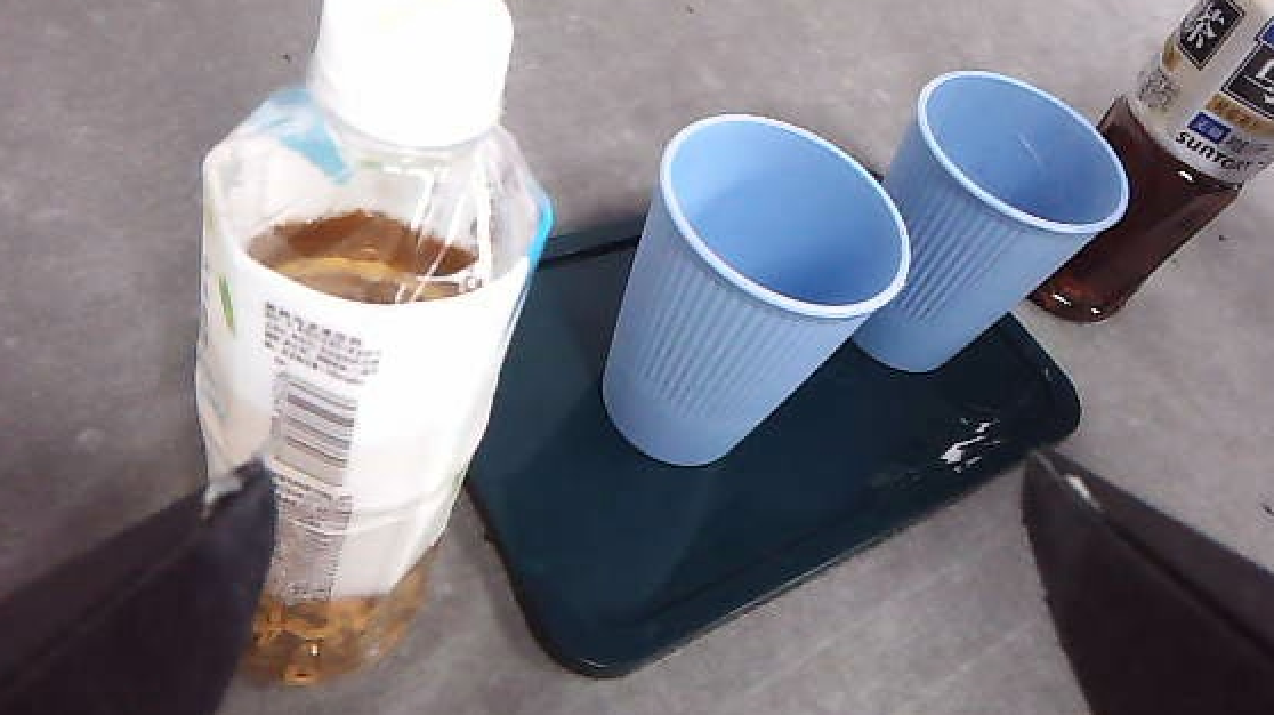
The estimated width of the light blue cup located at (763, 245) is 7.3 centimetres.
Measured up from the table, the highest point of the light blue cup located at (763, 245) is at 11.2 centimetres.
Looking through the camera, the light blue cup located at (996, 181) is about 42.7 centimetres away.
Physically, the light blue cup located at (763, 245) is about 11.9 centimetres in length.
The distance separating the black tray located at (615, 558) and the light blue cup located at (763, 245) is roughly 11.9 centimetres.
